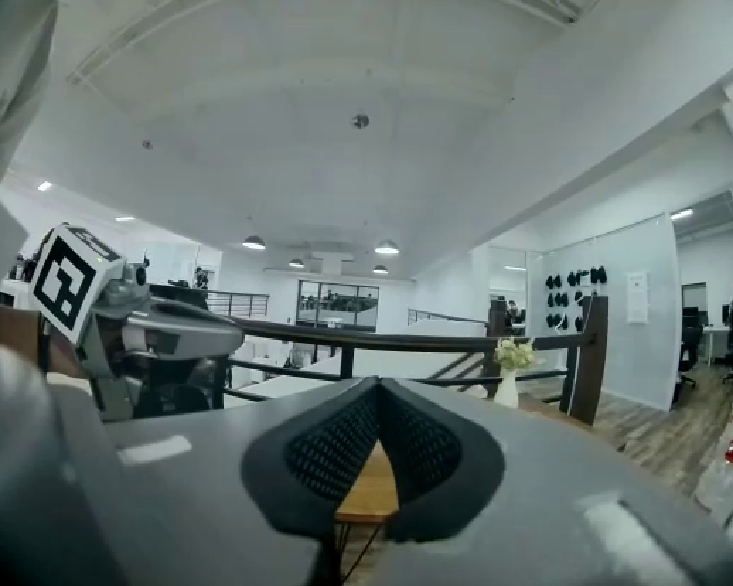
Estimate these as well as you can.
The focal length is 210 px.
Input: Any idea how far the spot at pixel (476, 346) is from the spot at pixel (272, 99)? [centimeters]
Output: around 328.7 centimeters
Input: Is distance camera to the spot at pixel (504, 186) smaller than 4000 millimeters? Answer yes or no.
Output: yes
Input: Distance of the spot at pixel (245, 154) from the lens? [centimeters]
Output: around 286.3 centimeters
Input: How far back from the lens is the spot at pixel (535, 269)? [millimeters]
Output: around 3404 millimeters
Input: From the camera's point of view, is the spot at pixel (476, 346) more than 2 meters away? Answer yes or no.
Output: no
